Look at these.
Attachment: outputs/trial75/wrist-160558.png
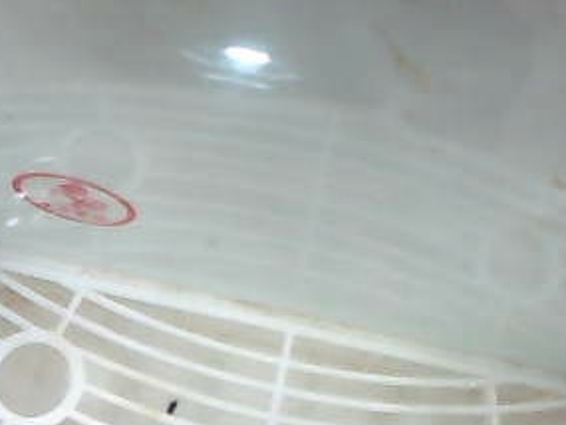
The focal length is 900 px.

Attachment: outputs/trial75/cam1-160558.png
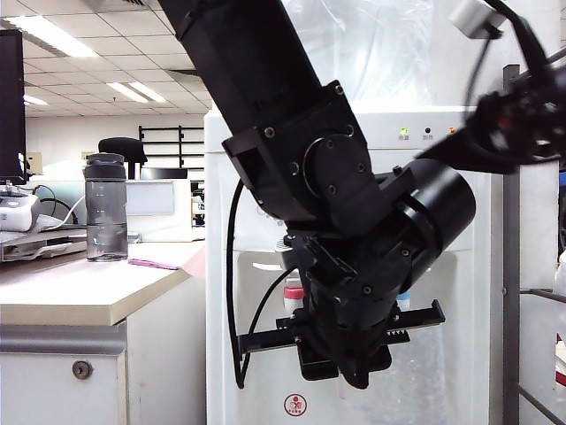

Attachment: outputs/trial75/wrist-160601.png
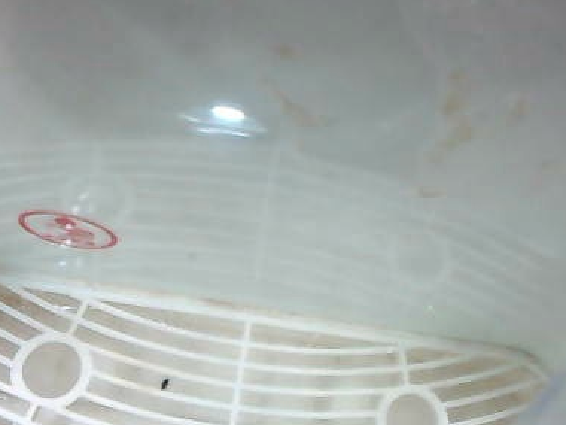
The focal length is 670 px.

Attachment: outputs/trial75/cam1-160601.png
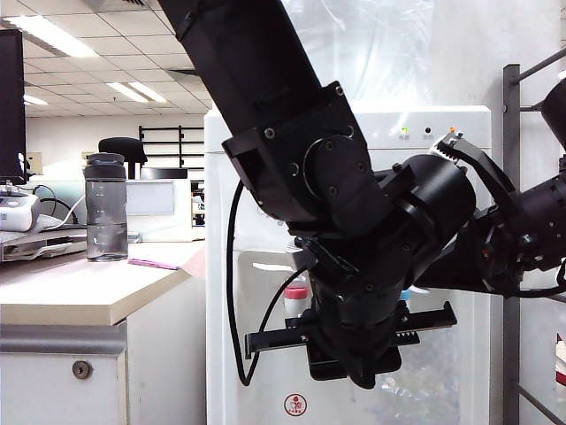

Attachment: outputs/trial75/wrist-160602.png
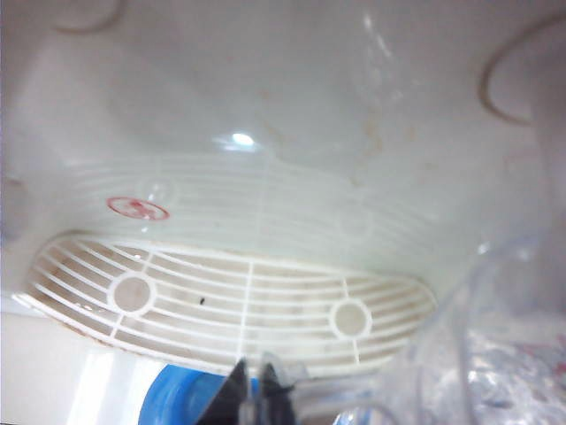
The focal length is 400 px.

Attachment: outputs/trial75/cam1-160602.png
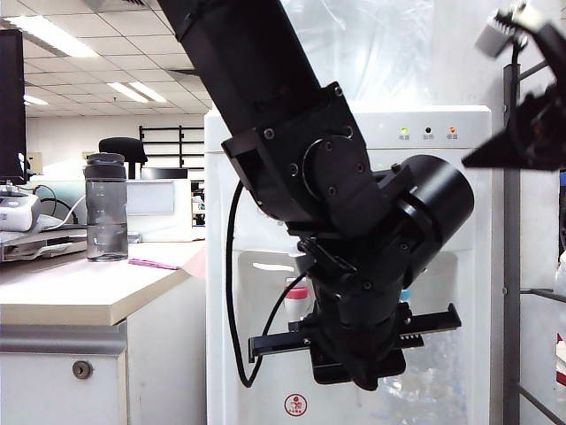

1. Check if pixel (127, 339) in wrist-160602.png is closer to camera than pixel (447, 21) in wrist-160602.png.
No.
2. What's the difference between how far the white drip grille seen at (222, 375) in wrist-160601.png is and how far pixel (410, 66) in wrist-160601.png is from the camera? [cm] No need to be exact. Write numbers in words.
Thirteen centimetres.
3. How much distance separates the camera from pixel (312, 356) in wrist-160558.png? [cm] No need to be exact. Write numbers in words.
Twenty-four centimetres.
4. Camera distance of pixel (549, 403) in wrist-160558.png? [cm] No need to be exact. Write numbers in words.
Twenty-four centimetres.
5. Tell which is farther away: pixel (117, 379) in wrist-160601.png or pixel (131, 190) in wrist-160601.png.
Pixel (117, 379) in wrist-160601.png.
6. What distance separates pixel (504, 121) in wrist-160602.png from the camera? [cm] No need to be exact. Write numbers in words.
Ten centimetres.
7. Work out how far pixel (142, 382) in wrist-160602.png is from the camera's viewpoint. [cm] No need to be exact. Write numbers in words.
Sixty-four centimetres.
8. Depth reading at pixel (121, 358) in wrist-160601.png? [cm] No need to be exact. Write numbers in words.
Twenty-two centimetres.
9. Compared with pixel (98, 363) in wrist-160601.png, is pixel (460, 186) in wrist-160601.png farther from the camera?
No.
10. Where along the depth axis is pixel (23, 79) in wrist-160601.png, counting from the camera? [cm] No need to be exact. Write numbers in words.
Twelve centimetres.
